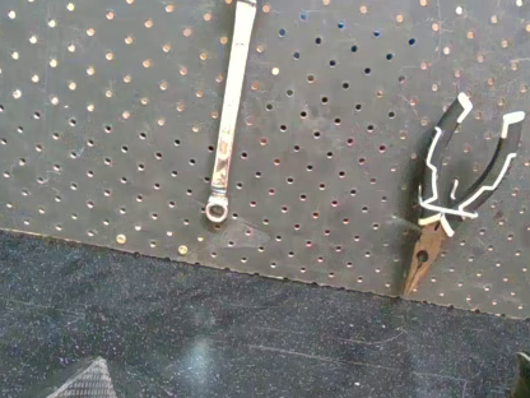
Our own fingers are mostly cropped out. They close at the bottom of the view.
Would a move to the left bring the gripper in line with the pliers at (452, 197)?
no
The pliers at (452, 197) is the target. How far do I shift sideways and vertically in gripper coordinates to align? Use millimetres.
Shift 106 mm right and 52 mm down.
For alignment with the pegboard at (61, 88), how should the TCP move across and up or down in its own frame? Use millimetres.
Shift 189 mm left and 32 mm up.
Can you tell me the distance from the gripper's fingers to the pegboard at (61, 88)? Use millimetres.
The pegboard at (61, 88) is 298 mm away.
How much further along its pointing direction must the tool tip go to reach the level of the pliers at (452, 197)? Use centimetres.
The pliers at (452, 197) is 24.6 cm ahead.
